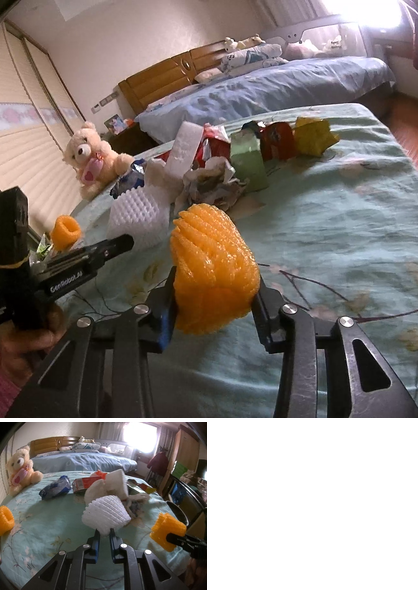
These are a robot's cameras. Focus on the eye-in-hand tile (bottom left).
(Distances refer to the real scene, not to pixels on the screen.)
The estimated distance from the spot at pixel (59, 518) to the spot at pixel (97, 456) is 68 cm.
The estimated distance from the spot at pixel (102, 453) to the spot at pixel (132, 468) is 95 cm.
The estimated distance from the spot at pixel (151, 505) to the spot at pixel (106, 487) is 19 cm.
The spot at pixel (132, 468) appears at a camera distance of 133 cm.
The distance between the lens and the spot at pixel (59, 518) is 16 cm.
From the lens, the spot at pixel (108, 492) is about 18 cm away.
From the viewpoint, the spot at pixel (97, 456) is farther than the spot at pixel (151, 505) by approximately 34 cm.
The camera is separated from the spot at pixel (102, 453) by 168 cm.
